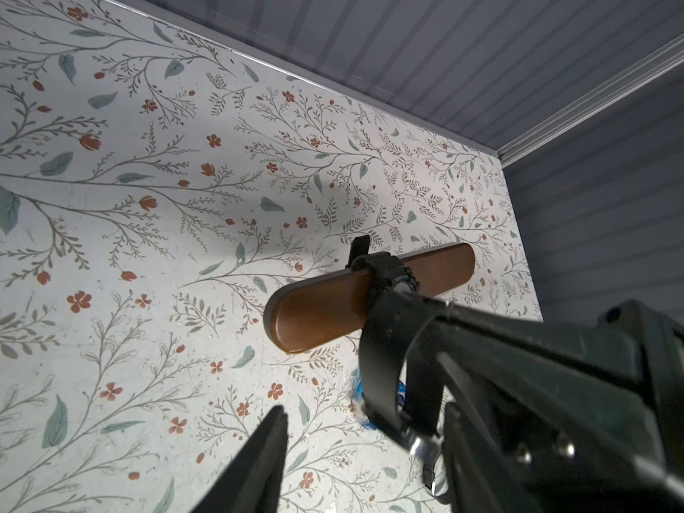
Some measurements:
**Which way should I jog the tool to line it up with the stand @ 318,317, left or right? Tell me briefly.**
The stand @ 318,317? left.

**would 42 mm of forward travel leave the gripper short of the stand @ 318,317**
Yes

